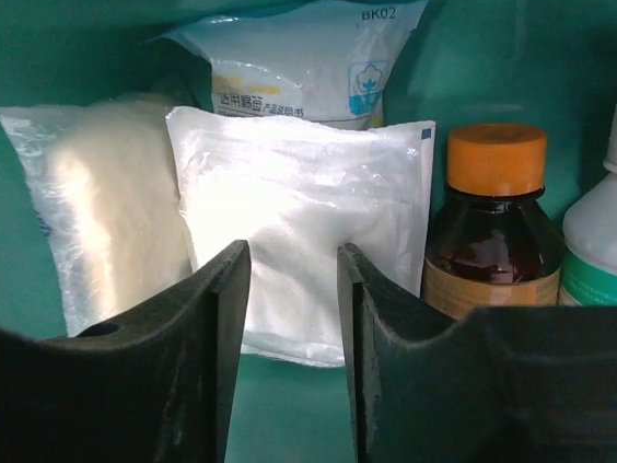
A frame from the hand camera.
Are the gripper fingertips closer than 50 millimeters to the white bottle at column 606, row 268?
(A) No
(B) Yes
(A) No
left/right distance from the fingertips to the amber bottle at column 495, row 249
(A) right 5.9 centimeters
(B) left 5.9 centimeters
(A) right 5.9 centimeters
